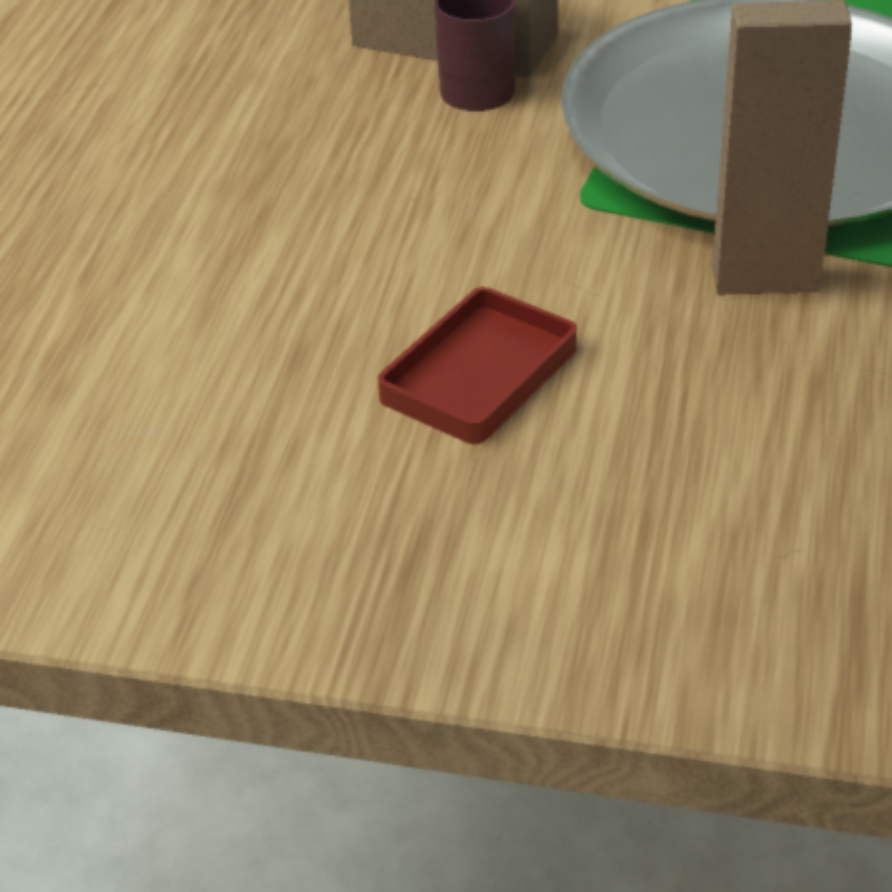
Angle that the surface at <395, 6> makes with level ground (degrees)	90 degrees
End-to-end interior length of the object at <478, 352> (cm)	6 centimetres
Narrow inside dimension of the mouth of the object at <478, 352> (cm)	4 centimetres
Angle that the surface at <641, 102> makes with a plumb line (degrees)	90 degrees
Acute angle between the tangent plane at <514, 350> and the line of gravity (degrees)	90 degrees
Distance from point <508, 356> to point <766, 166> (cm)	12 centimetres
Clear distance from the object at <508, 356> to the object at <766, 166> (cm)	6 centimetres
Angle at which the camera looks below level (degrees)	42 degrees
